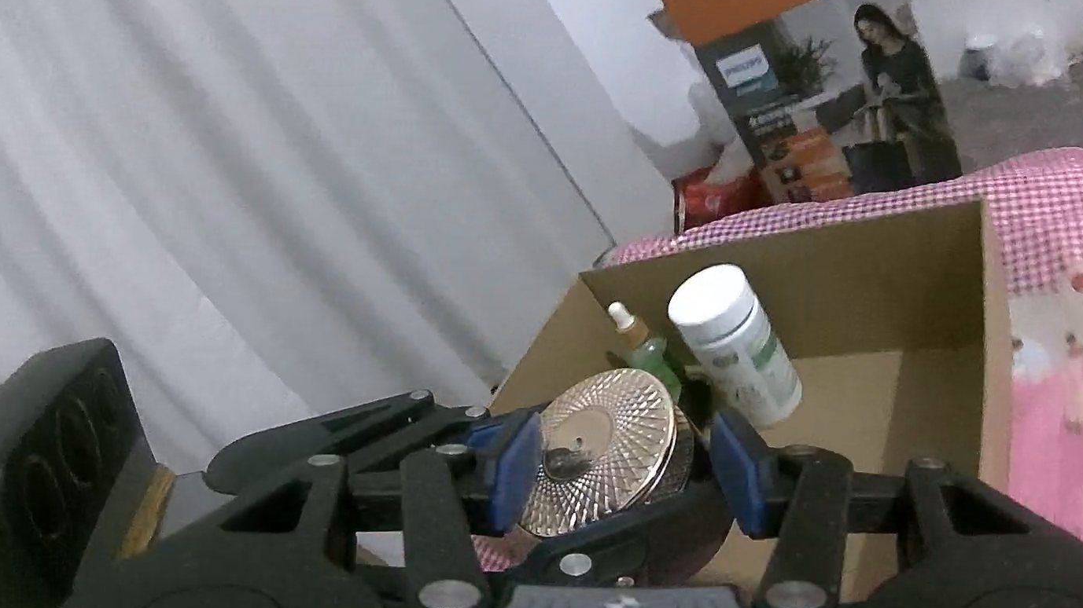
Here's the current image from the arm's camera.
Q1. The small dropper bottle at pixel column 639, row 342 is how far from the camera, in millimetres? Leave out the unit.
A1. 434

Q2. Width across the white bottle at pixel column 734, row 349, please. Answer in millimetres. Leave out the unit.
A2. 52

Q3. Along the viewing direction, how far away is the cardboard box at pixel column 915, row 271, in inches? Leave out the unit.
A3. 12.8

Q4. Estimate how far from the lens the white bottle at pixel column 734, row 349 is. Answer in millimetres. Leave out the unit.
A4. 351

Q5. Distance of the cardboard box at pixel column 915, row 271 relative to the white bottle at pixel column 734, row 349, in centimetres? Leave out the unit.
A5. 12.1

